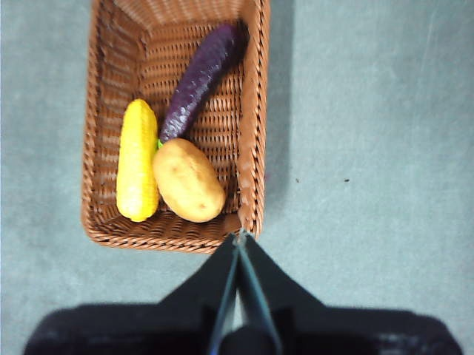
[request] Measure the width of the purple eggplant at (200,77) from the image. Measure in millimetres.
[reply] 34 millimetres.
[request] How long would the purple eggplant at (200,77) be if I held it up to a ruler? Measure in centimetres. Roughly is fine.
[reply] 16 centimetres.
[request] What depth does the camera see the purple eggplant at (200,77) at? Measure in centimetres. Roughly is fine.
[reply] 35 centimetres.
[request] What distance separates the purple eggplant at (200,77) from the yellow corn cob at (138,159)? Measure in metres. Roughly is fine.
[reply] 0.11 metres.
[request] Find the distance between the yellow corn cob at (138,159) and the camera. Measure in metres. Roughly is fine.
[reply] 0.35 metres.
